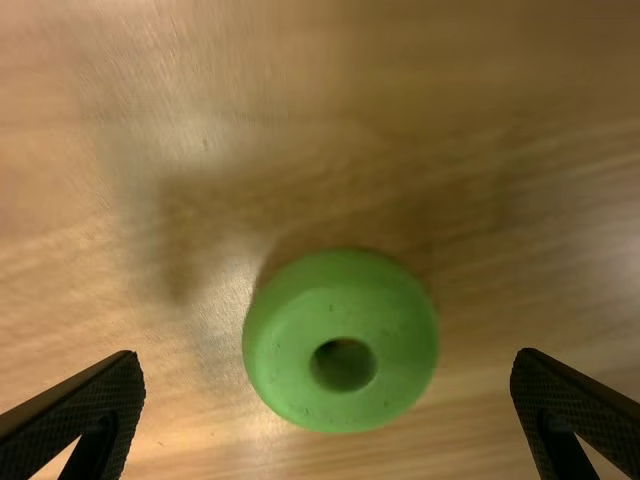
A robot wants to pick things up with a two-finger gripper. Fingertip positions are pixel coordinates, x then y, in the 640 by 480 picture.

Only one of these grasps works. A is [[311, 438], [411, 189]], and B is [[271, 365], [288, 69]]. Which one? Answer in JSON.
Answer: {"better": "A", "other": "finger_hits_object"}

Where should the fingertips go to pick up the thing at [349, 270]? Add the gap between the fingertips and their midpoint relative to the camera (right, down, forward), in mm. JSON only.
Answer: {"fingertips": [[212, 345], [466, 310]], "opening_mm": 75, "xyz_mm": [4, 26, 113]}

